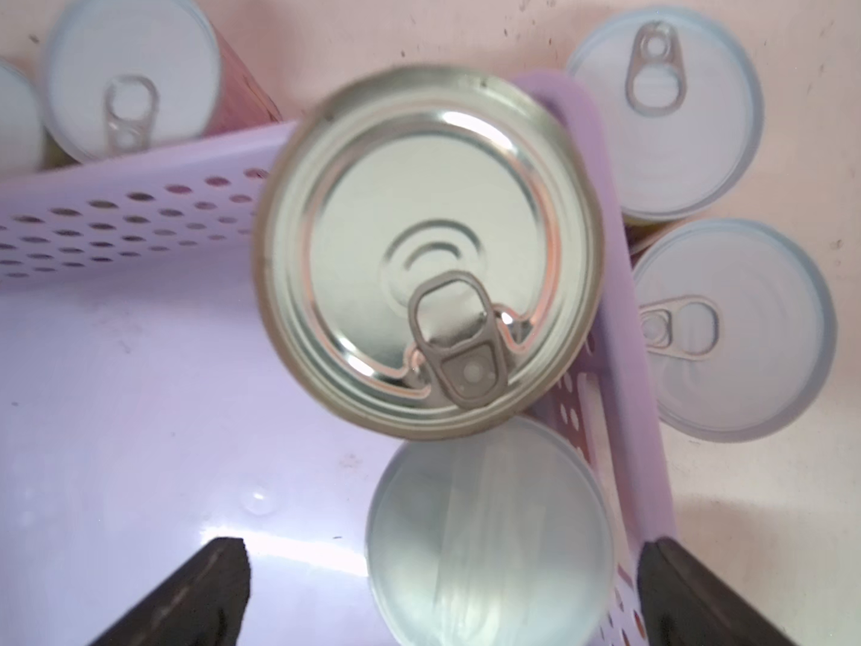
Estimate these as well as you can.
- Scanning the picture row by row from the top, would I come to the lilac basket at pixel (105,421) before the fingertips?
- Yes
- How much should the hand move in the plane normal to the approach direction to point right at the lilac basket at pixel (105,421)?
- 185 mm to the left; 49 mm down
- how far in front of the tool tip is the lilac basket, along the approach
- About 109 mm
